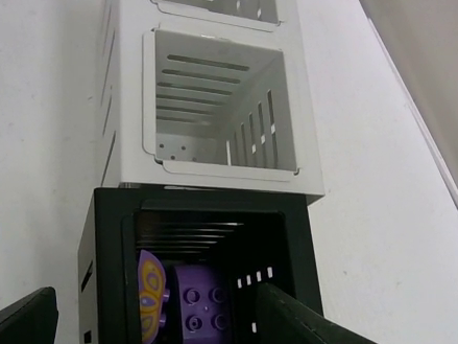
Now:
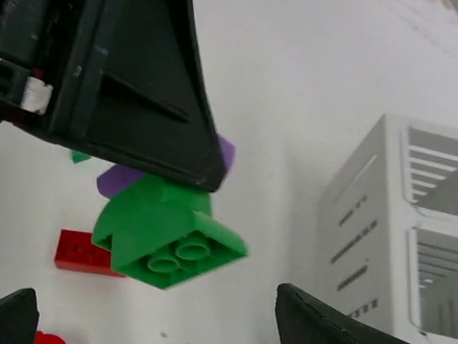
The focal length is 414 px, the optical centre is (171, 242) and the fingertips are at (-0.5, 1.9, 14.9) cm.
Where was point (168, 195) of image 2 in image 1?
out of view
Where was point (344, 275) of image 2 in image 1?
[104, 117]
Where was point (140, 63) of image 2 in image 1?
out of view
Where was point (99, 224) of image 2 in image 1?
out of view
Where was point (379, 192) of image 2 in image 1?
out of view
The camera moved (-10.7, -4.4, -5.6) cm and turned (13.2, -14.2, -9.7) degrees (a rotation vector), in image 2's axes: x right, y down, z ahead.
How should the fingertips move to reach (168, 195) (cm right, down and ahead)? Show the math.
Match in image 1: out of view, so can't triangulate
Depth by eye: about 17.1 cm
Right of the camera = (x - centre x) * depth / focal length = (168 - 171) * 17.1 / 414 = -0.1 cm
Down from the camera = (y - centre y) * depth / focal length = (195 - 242) * 17.1 / 414 = -1.9 cm
Offset = (right, down, depth) - fingertips = (-0.1, -1.9, 17.1) - (-0.5, 1.9, 14.9) = (0.4, -3.8, 2.2) cm
Between the fingers? no
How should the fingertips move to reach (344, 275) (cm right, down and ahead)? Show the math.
Match in image 1: (104, 117)
Lens distortion: small
Corrected for the turn = (104, 117) rotated by (-13.2, 14.2, 9.7) degrees = (221, 216)
Shift in x = 221 - 344 = -123 px
Pixels from centre = 221 - 171 = 50 px
Depth = (focal length * move right - pixels from centre * move ahead) / shift = (414 * (-10.7) - 50 * (-5.6)) / (-123) = (-4429.8 - (-280)) / (-123) = -4149.8 / (-123) = 33.7 cm
Right of the camera = (x - centre x) * depth / focal length = (344 - 171) * 33.7 / 414 = 14.1 cm
Down from the camera = (y - centre y) * depth / focal length = (275 - 242) * 33.7 / 414 = 2.7 cm
Offset = (right, down, depth) - fingertips = (14.1, 2.7, 33.7) - (-0.5, 1.9, 14.9) = (14.6, 0.8, 18.8) cm
Between the fingers? no
